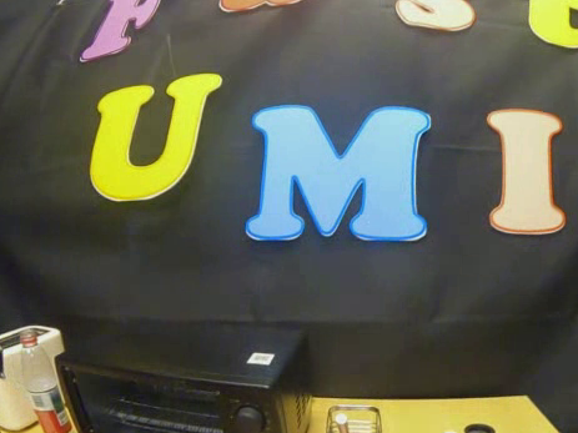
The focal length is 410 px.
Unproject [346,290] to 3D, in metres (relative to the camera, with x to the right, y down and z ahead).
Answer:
(0.103, 0.151, 0.712)

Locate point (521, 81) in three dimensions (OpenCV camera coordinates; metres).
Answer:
(0.444, -0.347, 0.698)

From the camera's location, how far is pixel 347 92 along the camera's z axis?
763 millimetres

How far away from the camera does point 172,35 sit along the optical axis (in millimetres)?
883

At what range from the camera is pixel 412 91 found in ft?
2.420

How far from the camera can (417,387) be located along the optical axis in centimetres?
65.7

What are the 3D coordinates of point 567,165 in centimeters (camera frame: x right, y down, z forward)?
(53.0, -14.3, 65.3)

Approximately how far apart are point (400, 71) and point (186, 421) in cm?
79.7

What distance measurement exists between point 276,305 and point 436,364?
1.076 feet

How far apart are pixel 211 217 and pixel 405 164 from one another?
385 millimetres

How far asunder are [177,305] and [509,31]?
0.964 m

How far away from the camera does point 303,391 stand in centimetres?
56.1

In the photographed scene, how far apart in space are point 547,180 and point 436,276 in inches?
12.29

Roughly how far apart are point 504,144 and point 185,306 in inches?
28.46

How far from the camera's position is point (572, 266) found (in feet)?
2.034

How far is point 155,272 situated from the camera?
0.804 m

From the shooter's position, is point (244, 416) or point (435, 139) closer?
point (244, 416)

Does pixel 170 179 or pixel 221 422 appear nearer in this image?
pixel 221 422

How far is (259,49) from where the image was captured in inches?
32.34

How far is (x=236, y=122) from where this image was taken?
2.633 ft

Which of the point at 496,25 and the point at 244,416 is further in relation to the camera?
the point at 496,25
